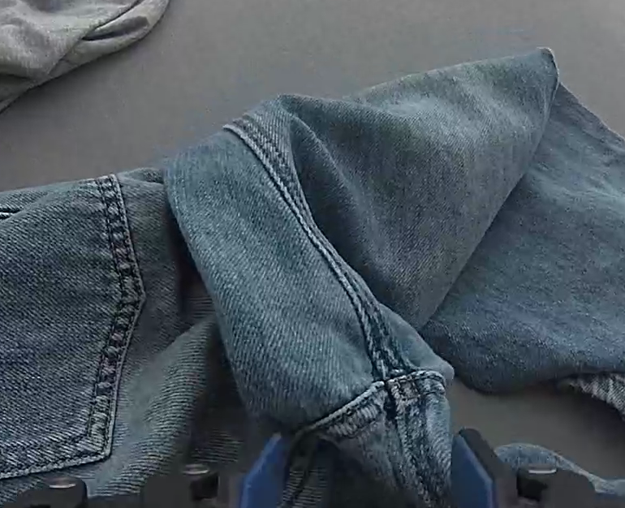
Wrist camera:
Prompt: When you look at this photo, can you tell me which of the two, the point at column 9, row 386 or the point at column 239, row 159, is positioned farther away from the camera that took it?
Response: The point at column 239, row 159

Prompt: how far is the point at column 239, row 159 from the point at column 9, row 386 in real life
No need to be exact. Write numbers in words.
Response: Twelve centimetres

Prompt: How far does the camera sit from the point at column 110, row 26? No need to be exact. Write numbers in words.
Response: Thirty-five centimetres

Prompt: which one is more distant the point at column 201, row 182 or the point at column 595, row 316
Response: The point at column 595, row 316

Prompt: Quick check: how far is the point at column 201, row 182 from the point at column 235, row 286? No need to be exact. Write numbers in words.
Response: Five centimetres

Prompt: Does the point at column 235, row 286 or the point at column 178, row 111 sit farther from the camera?
Response: The point at column 178, row 111

Prompt: Work out how far the point at column 595, row 316 is from the point at column 178, row 111. No need to be exact. Write numbers in words.
Response: Twenty-six centimetres

